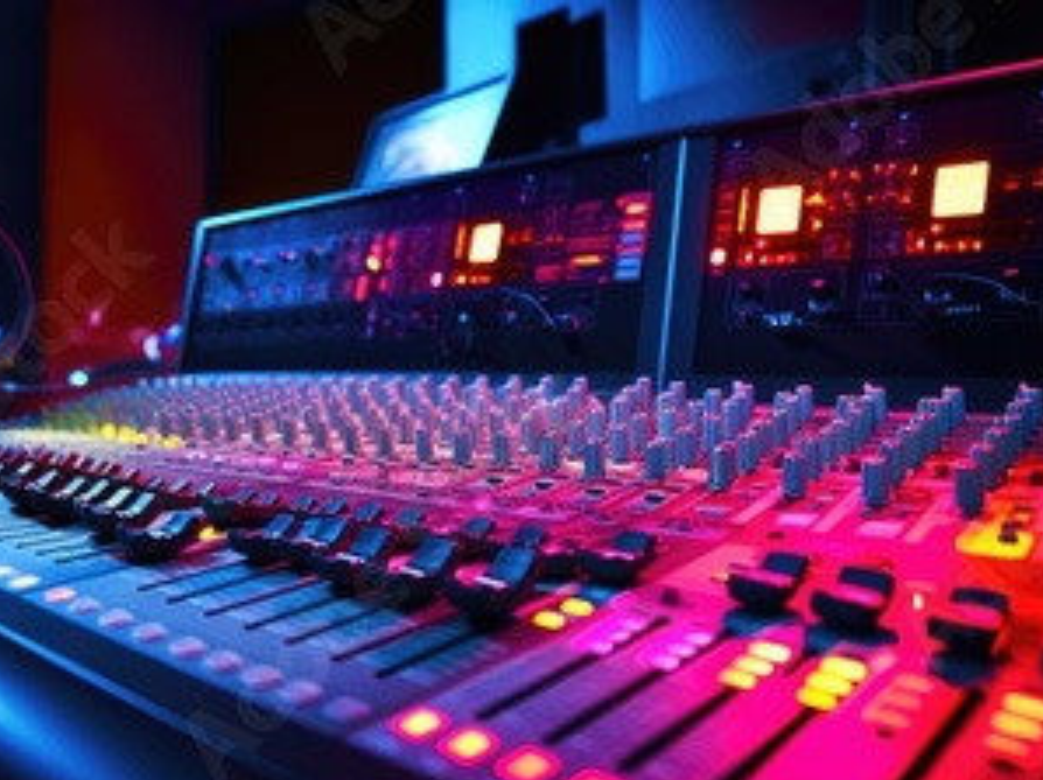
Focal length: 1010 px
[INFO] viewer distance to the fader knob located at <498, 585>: 25 cm
